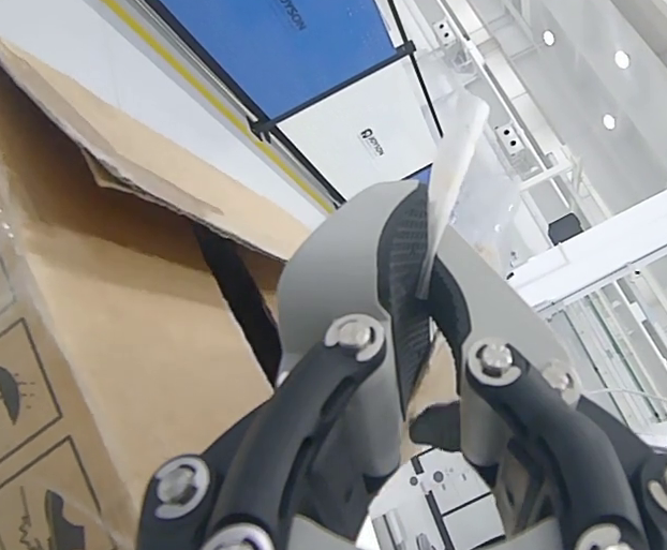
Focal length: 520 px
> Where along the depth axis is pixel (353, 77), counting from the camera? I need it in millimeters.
approximately 3100 millimeters
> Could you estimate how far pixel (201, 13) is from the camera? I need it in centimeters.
approximately 247.2 centimeters
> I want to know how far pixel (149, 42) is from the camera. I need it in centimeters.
approximately 235.5 centimeters
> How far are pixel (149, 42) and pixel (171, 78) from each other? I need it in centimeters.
approximately 17.5 centimeters
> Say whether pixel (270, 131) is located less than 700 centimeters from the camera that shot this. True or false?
true
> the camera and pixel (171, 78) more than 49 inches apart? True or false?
true
